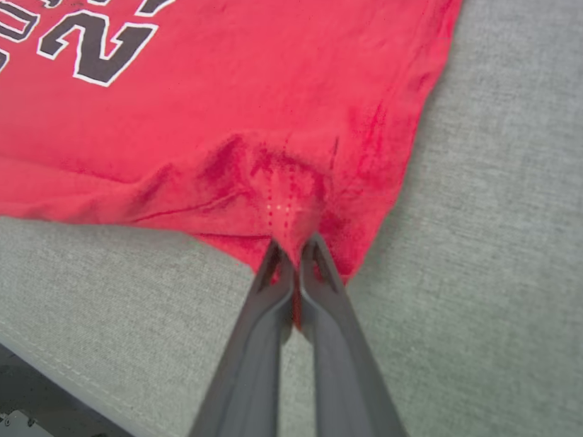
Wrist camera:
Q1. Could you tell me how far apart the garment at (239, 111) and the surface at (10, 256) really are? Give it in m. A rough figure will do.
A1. About 0.15 metres.

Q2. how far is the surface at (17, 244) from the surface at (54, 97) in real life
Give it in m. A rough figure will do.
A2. About 0.08 metres.

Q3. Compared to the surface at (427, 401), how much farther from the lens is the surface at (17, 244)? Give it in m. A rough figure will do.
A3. About 0.07 metres.

